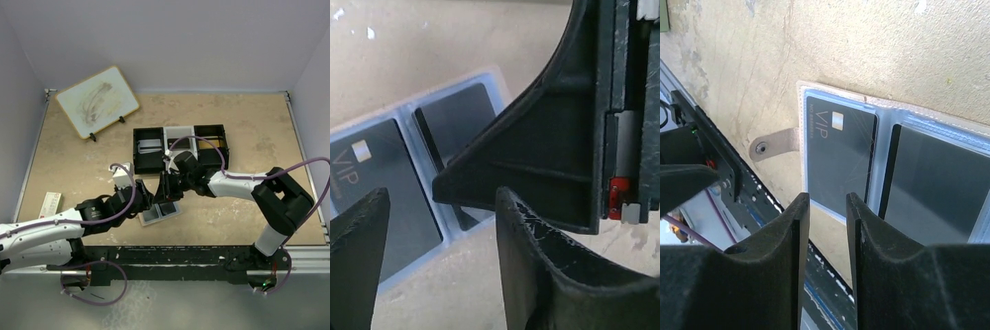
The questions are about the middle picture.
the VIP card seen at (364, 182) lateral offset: Left: 0.050 m.
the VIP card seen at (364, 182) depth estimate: 0.227 m.
